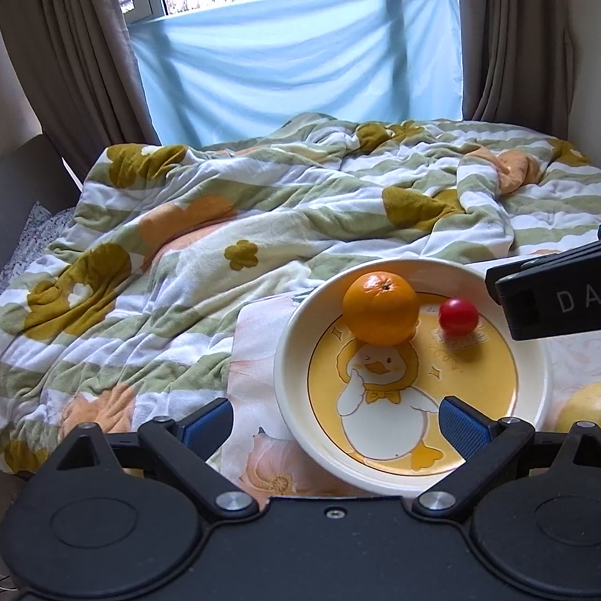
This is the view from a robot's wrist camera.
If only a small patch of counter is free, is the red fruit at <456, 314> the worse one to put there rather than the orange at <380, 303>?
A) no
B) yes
A
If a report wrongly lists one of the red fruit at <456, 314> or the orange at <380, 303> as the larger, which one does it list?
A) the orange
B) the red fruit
B
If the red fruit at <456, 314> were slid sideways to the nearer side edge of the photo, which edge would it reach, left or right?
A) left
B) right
B
